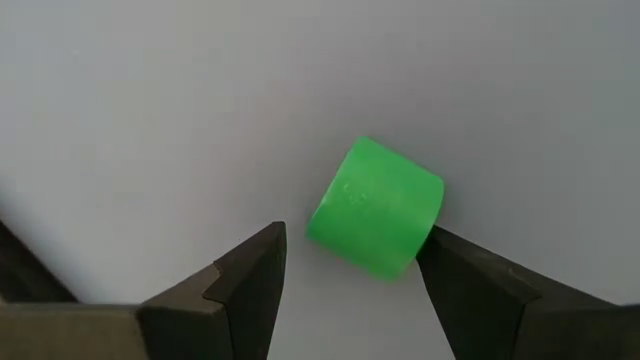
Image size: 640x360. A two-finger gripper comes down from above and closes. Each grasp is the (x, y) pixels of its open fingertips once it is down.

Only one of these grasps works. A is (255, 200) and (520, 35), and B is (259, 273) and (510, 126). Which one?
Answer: B

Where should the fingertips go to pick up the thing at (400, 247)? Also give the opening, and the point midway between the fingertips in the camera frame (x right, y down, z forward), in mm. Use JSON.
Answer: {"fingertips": [[296, 167], [448, 244]], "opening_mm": 51, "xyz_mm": [15, 7, 98]}

